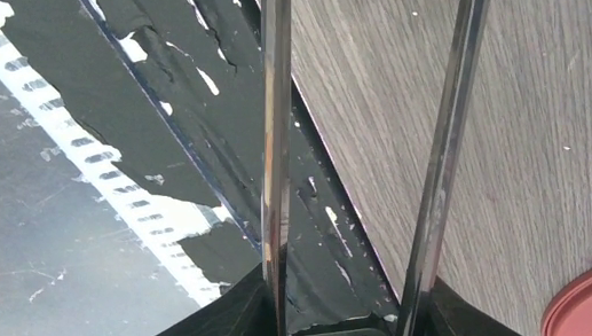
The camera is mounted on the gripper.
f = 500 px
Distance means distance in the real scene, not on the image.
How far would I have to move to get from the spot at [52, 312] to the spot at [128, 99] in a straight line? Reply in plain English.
The distance from the spot at [52, 312] to the spot at [128, 99] is 22.1 cm.

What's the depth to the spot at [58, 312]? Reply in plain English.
The estimated depth of the spot at [58, 312] from the camera is 37.9 cm.

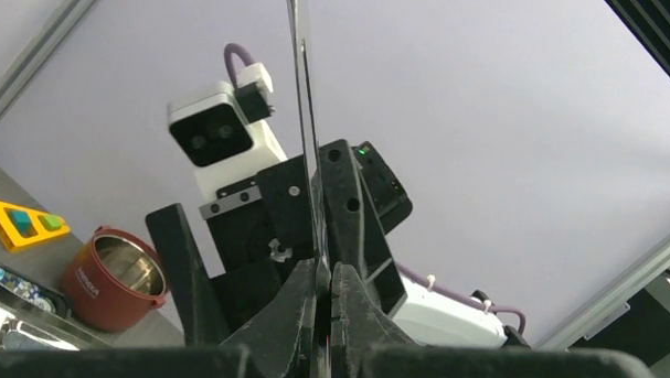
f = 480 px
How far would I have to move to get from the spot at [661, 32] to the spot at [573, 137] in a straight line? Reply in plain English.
The distance from the spot at [661, 32] to the spot at [573, 137] is 233.0 cm.

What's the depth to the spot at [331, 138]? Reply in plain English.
The estimated depth of the spot at [331, 138] from the camera is 83.8 cm.

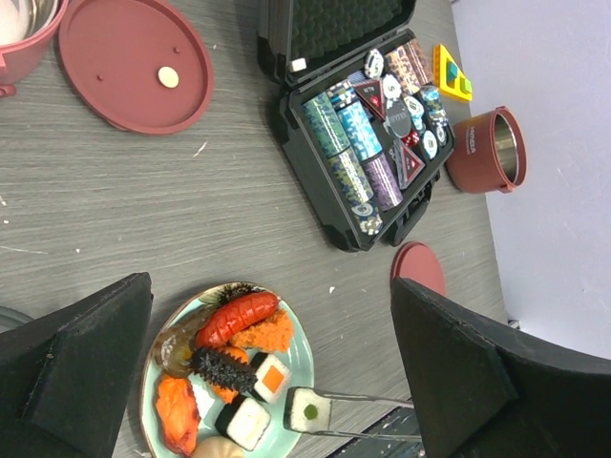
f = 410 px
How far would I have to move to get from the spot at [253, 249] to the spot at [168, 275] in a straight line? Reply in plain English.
The distance from the spot at [253, 249] to the spot at [168, 275] is 10.5 cm.

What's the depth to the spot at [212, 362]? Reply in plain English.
The estimated depth of the spot at [212, 362] from the camera is 35.0 cm.

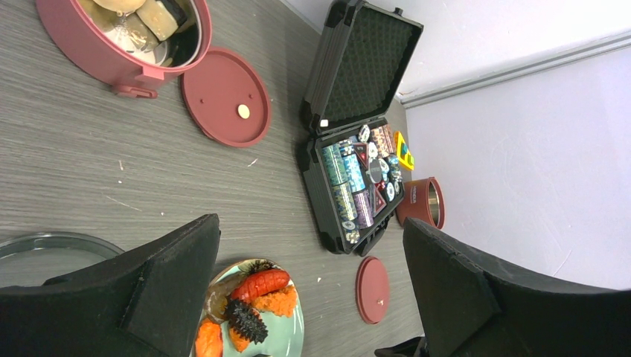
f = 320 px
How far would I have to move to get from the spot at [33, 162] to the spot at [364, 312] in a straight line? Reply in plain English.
The distance from the spot at [33, 162] to the spot at [364, 312] is 59.5 cm.

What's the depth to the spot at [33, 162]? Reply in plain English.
The estimated depth of the spot at [33, 162] from the camera is 27.5 cm.

